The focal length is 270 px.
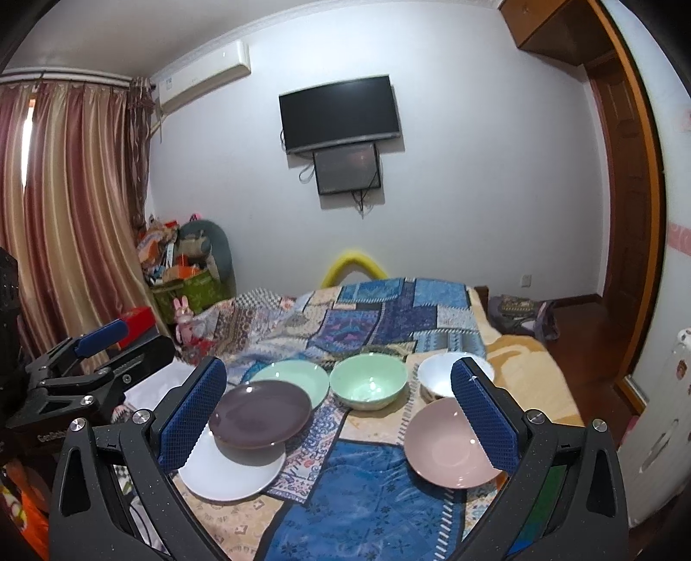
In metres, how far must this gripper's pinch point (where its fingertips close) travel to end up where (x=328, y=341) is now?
0.672

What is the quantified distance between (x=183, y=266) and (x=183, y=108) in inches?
54.20

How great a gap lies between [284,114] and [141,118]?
4.605ft

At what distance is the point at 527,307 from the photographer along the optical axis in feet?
4.281

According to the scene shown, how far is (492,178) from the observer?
1.415 m

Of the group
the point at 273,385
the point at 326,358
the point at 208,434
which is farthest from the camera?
the point at 326,358

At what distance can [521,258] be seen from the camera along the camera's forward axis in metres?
1.549

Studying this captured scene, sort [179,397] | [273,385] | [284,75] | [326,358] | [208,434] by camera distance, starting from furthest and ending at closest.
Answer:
[284,75] > [326,358] > [273,385] > [208,434] > [179,397]

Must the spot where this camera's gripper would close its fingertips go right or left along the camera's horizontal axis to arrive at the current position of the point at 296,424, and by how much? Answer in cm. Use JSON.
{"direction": "left", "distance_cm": 7.2}

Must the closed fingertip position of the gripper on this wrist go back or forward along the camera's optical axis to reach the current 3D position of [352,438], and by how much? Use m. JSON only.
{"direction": "forward", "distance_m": 0.246}

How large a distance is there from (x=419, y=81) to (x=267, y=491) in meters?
1.999

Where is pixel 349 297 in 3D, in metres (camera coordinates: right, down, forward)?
(0.046, 0.040, 1.031)

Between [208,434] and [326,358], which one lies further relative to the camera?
[326,358]

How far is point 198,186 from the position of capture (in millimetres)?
1778

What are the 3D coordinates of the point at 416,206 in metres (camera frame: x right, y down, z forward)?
(0.492, -0.511, 1.577)

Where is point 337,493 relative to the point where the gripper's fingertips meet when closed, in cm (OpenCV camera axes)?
(-0.1, 24.4, 15.4)

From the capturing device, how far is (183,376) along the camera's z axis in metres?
0.776

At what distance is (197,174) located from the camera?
175.1 cm

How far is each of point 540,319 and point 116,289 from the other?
8.878 ft

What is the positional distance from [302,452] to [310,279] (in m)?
1.544

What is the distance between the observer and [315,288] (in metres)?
1.882

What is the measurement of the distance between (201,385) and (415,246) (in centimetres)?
169.8

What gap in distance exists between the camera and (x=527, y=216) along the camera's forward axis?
1443 mm

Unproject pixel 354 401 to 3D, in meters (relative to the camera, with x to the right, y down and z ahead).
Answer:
(0.027, 0.187, 0.410)

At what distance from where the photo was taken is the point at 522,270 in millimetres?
1577

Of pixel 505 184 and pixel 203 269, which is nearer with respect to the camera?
pixel 505 184
